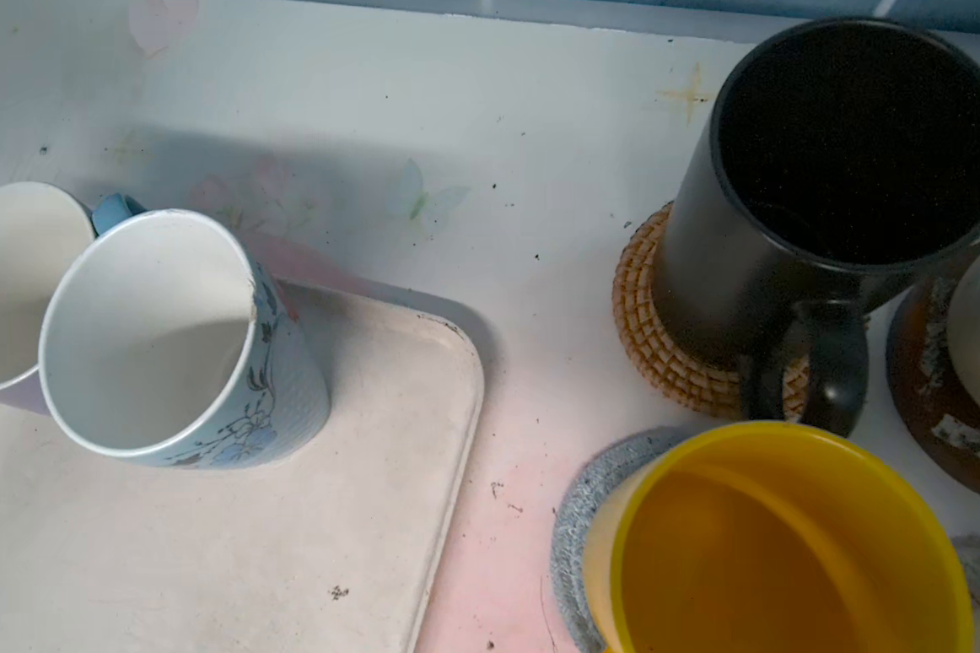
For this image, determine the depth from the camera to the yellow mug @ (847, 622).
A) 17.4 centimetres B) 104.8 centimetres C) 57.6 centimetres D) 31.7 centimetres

A

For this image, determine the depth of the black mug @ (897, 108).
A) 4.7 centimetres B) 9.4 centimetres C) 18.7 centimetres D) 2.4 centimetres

C

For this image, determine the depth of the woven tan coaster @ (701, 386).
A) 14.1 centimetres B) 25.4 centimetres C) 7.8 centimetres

B

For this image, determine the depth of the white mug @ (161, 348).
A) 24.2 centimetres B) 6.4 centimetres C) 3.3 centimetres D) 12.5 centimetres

A

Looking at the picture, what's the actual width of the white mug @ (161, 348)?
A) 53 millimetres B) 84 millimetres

B

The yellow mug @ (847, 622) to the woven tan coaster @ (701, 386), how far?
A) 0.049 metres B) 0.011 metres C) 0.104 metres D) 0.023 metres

C

